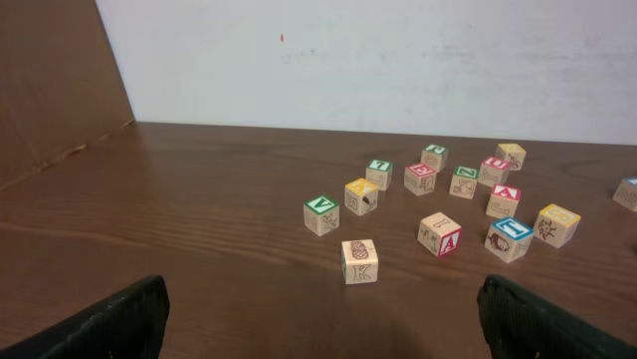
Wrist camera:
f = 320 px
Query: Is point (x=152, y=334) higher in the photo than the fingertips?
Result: no
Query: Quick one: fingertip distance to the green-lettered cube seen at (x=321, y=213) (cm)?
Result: approx 26.1 cm
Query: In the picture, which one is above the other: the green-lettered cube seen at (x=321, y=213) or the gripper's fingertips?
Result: the green-lettered cube seen at (x=321, y=213)
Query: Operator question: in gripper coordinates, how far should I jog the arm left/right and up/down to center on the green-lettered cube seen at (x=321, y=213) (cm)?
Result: 0.2 cm to the right, 11.8 cm down
